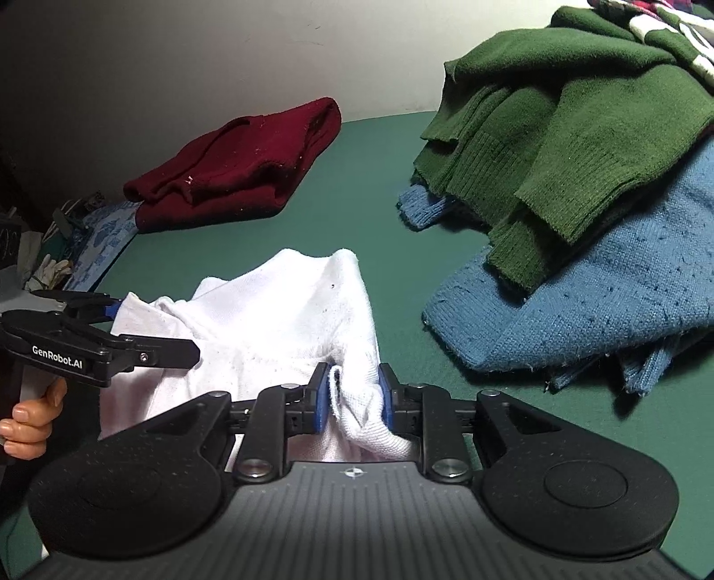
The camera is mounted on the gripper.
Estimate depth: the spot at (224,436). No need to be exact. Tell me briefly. It's 0.08 metres away.
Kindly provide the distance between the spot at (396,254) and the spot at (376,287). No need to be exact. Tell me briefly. It's about 0.03 metres.
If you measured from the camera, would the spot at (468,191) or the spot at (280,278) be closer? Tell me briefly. The spot at (468,191) is the nearer one.
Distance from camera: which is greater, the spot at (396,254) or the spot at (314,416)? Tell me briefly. Probably the spot at (396,254).
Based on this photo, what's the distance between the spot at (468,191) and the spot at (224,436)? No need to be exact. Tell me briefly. I'd say 0.19 metres.
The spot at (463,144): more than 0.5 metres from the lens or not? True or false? false
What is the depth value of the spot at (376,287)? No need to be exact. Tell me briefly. Approximately 0.22 metres.
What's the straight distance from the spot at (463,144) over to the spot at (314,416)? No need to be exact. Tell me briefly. About 0.19 metres.
